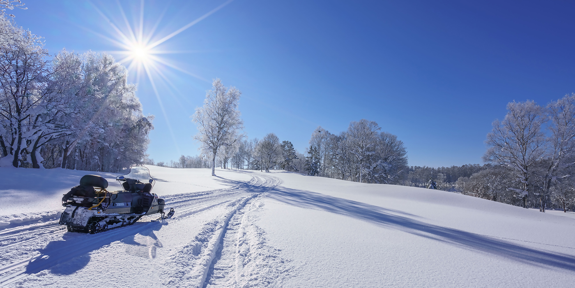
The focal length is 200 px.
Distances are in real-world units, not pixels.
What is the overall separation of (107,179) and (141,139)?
11789 mm

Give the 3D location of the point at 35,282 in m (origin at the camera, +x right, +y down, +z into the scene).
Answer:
(-2.69, 1.48, 2.16)

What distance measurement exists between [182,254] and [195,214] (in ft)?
8.88

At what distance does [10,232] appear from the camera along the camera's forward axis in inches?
136

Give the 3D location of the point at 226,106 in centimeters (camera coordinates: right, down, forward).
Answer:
(-679, -414, 2250)

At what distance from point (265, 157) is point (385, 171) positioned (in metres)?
22.7

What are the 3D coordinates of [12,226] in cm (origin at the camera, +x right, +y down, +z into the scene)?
(-511, 152, 375)

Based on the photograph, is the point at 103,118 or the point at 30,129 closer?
the point at 30,129

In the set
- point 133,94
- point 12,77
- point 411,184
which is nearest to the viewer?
point 12,77

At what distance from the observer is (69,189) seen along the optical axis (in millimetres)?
7461

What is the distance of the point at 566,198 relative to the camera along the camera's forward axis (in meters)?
18.8

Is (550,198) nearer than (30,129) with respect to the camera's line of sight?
No

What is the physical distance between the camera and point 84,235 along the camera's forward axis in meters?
3.69

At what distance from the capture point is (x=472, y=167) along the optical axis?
6825 cm

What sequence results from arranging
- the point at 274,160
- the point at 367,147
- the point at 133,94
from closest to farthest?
the point at 133,94 → the point at 367,147 → the point at 274,160

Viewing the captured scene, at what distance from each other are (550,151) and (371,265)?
895 inches

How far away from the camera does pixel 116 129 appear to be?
1853 centimetres

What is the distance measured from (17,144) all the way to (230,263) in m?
15.5

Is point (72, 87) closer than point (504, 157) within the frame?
Yes

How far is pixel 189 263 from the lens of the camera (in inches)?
114

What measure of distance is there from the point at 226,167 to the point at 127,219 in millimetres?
52187

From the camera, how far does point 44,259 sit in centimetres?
269

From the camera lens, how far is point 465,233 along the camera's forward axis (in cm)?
595
